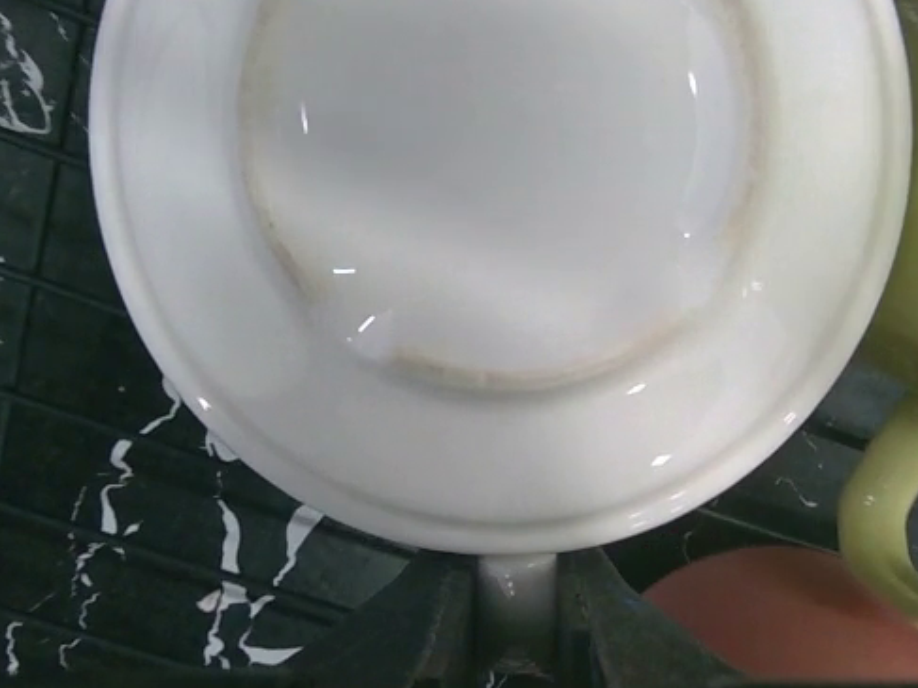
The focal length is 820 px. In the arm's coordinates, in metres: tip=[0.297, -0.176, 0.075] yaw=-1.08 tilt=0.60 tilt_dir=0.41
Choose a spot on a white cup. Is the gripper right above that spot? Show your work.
White cup: pixel (498, 221)
Spot straight below the gripper: (515, 532)
Gap right in the picture ≈ -0.003 m
Gap up in the picture ≈ 0.056 m
Picture right, in the arm's axes = (cos(yaw), sin(yaw)) = (cos(-1.08), sin(-1.08)) = (0.471, -0.882)
Picture up, in the arm's axes = (-sin(yaw), cos(yaw)) = (0.882, 0.471)
Move = gap right × picture right + gap up × picture up = -0.003 × (0.471, -0.882) + 0.056 × (0.882, 0.471) = (0.048, 0.029) m
Target = tip + move = (0.297, -0.176) + (0.048, 0.029) = (0.345, -0.147) m
Length of the move = √(0.048² + 0.029²) = 0.056 m
Lined up (within 0.02 m)? 0.056 ≥ 0.02, so no
